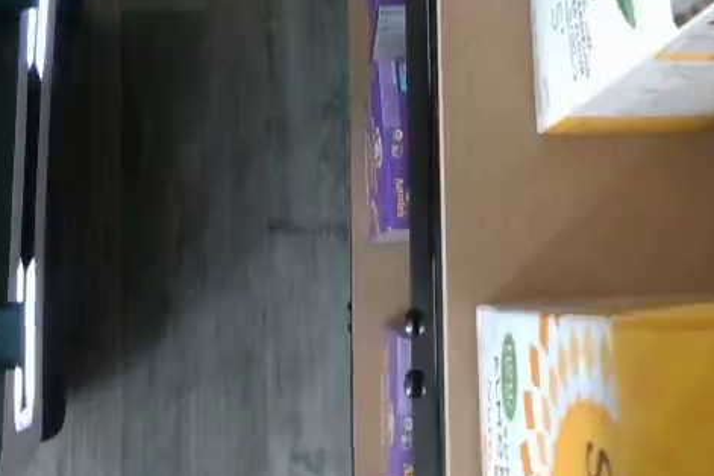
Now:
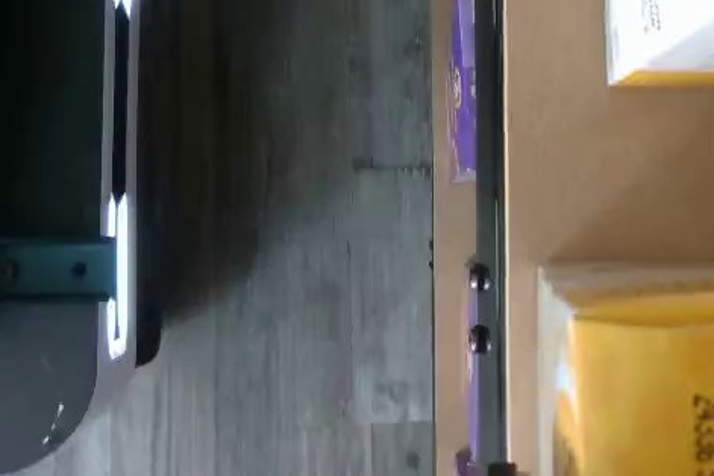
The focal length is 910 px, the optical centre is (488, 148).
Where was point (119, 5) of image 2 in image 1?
[31, 68]
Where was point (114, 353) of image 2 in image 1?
[20, 425]
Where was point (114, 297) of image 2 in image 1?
[21, 366]
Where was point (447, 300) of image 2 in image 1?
[366, 364]
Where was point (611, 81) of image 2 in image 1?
[541, 128]
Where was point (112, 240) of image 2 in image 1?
[20, 306]
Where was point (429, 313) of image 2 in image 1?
[347, 377]
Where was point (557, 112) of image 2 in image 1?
[490, 158]
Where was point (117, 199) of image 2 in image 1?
[25, 264]
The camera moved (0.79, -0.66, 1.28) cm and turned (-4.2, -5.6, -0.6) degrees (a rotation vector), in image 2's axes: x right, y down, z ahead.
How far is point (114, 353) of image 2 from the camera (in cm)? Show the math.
In image 1: (20, 425)
Lens distortion: small
Without the rotation = (20, 425) rotated by (4.2, 5.6, 0.6) degrees = (132, 339)
Shift in x = 132 − 114 = 18 px
Pixels from centre = 132 − 488 = -356 px
Depth = (focal length × move right − pixels from centre × move ahead) / shift = (910 × 0.79 − (-356) × 1.28) / 18 = (718.9 − (-455.68)) / 18 = 1174.58 / 18 = 65.3 cm
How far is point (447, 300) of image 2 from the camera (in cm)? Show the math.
In image 1: (366, 364)
Lens distortion: small
Without the rotation = (366, 364) rotated by (4.2, 5.6, 0.6) degrees = (455, 292)
Shift in x = 455 − 447 = 8 px, too small to triangulate
Depth ≈ 90.0 cm
